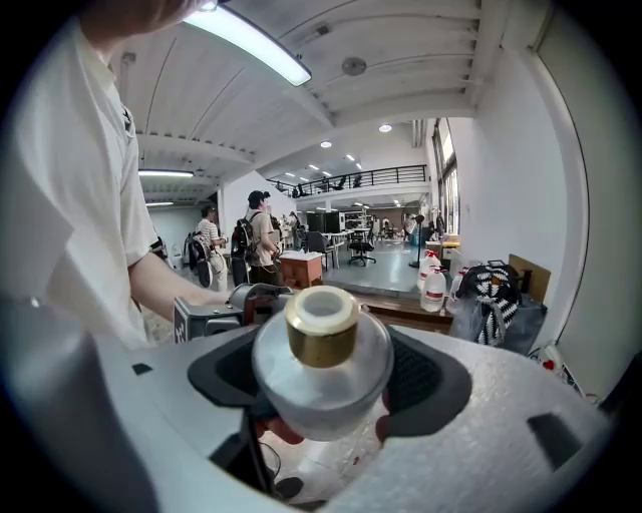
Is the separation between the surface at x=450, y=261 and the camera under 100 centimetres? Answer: No.
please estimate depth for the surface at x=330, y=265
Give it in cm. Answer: 362.5 centimetres.
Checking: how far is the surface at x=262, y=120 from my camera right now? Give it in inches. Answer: 68.9 inches.
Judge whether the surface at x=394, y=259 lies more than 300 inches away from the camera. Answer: No.
